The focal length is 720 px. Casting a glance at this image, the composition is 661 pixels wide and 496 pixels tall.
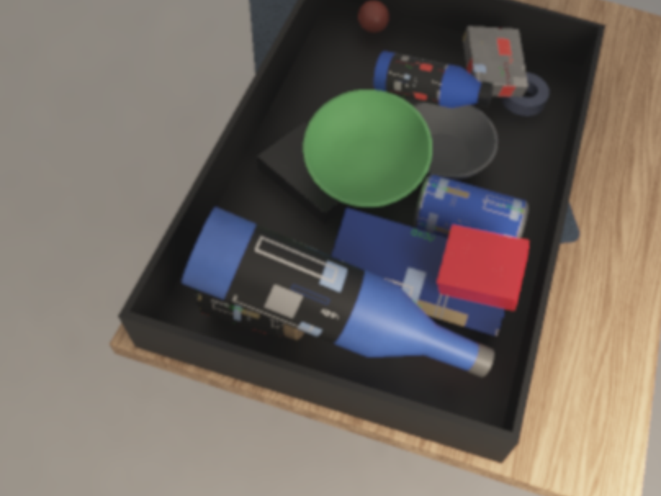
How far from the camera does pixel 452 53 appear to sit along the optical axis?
3.320ft

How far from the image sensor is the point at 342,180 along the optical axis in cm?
85.6

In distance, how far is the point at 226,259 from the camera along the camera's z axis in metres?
0.644

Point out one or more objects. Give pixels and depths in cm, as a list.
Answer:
- can (467, 208): 79.6 cm
- bottle (429, 82): 86.9 cm

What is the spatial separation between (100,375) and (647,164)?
103.7 centimetres

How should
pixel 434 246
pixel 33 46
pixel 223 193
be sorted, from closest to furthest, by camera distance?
1. pixel 434 246
2. pixel 223 193
3. pixel 33 46

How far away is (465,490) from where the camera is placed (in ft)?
4.221

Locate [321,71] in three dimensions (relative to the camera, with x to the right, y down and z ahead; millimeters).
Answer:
(-11, -241, 989)

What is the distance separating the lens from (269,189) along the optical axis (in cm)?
88.5

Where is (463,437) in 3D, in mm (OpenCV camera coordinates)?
(129, 184, 687)

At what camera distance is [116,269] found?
1.521 metres

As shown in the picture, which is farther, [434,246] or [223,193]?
[223,193]

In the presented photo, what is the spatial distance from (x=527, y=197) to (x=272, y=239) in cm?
37.6

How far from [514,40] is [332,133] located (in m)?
0.292

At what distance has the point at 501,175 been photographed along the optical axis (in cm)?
90.0

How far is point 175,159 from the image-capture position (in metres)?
1.668

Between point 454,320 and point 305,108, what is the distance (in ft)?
1.192
